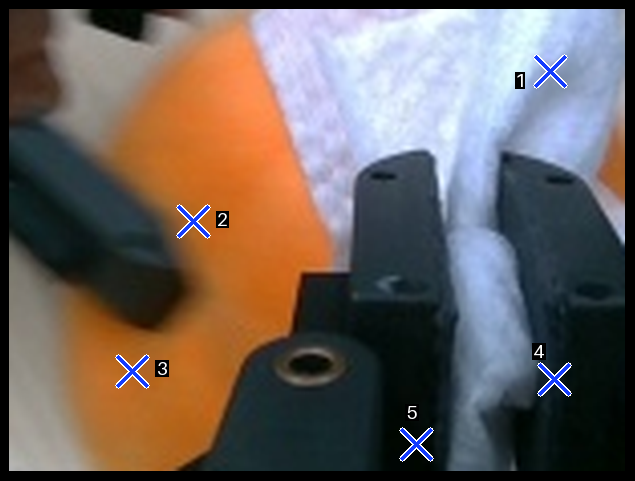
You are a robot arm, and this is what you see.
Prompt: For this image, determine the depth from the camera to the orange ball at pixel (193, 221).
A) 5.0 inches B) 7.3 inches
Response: A

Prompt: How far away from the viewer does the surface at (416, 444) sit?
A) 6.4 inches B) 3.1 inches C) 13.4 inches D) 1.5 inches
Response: B

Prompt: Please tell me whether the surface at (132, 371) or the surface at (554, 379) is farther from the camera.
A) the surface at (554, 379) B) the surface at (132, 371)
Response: B

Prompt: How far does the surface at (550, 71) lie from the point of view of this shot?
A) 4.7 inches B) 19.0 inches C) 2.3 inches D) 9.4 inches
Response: A

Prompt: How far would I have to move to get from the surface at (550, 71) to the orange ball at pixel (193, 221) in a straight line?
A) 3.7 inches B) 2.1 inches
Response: B

